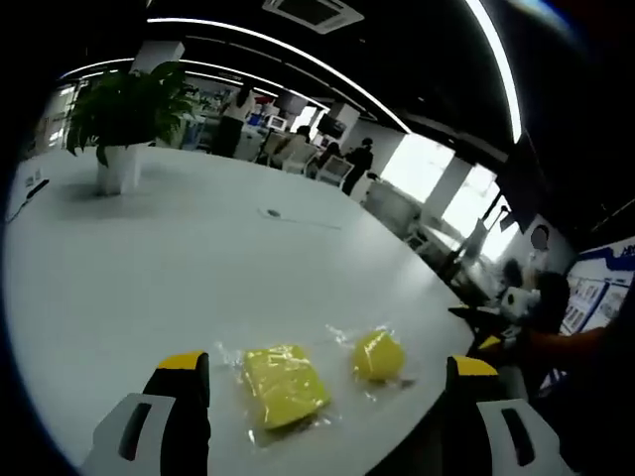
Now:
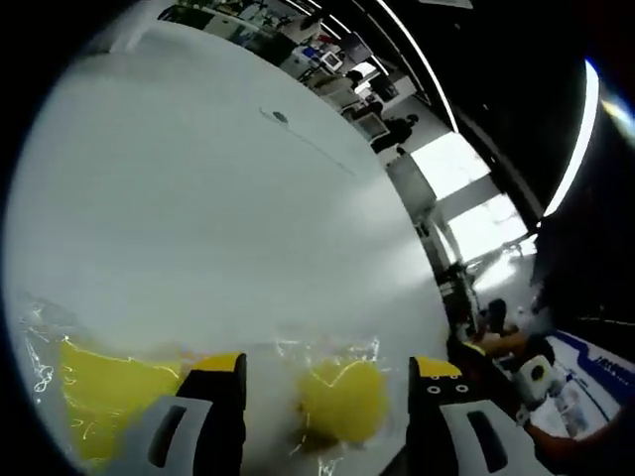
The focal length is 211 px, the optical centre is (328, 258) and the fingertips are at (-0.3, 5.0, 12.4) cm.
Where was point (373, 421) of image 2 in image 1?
[401, 364]
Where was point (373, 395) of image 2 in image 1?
[398, 349]
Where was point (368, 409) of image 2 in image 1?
[396, 357]
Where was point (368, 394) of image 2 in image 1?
[394, 349]
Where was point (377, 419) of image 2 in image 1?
[404, 363]
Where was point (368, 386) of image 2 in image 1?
[392, 345]
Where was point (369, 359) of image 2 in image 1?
[390, 332]
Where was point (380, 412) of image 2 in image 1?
[406, 358]
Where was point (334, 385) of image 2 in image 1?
[370, 348]
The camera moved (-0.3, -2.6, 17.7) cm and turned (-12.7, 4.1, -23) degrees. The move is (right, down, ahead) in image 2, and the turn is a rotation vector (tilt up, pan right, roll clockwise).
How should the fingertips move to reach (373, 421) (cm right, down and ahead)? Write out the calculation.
Match in image 1: (401, 364)
Lens distortion: too large to triangulate
Depth by eye ≈ 13.3 cm
Right of the camera ≈ 3.7 cm
Down from the camera ≈ 13.6 cm
Offset = (right, down, depth) − fingertips = (3.7, 13.6, 13.3) − (-0.3, 5.0, 12.4) = (4.0, 8.6, 0.9) cm
Between the fingers? no
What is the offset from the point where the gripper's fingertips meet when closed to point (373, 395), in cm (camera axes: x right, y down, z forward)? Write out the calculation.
Match in image 1: (398, 349)
Lens distortion: too large to triangulate
Depth by eye ≈ 14.7 cm
Right of the camera ≈ 3.8 cm
Down from the camera ≈ 11.5 cm
Offset = (right, down, depth) − fingertips = (3.8, 11.5, 14.7) − (-0.3, 5.0, 12.4) = (4.1, 6.5, 2.3) cm
Between the fingers? no
